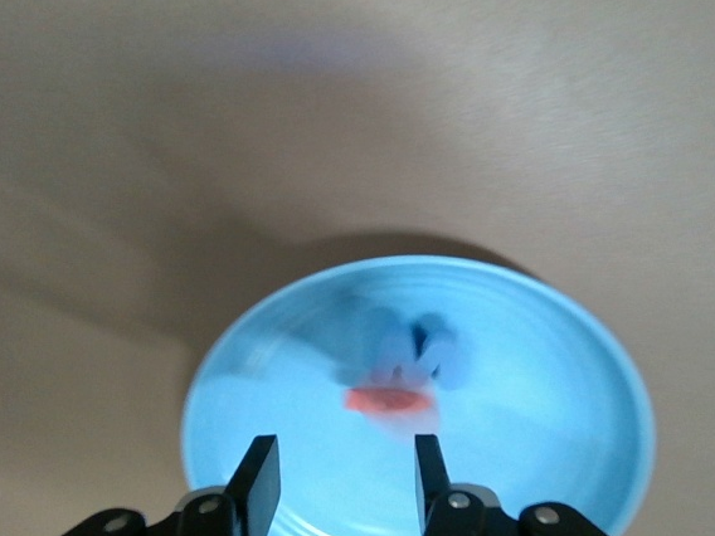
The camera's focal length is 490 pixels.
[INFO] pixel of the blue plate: <539, 393>
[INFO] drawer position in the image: No drawer in this image
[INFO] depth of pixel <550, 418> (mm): 212
